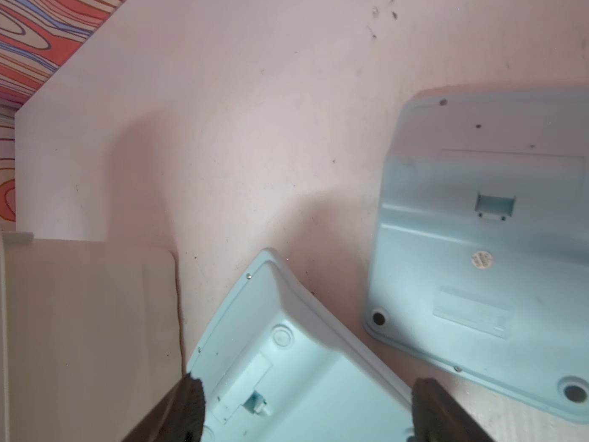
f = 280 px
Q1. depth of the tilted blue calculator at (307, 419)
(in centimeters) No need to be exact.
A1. approx. 16 cm

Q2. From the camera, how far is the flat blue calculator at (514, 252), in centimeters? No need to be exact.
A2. approx. 13 cm

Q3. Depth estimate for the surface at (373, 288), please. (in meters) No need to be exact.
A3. approx. 0.17 m

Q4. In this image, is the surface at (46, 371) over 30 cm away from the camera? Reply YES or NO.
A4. NO

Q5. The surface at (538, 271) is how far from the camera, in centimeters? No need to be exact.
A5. approx. 12 cm

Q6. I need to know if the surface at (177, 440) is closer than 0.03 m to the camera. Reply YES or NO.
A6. NO

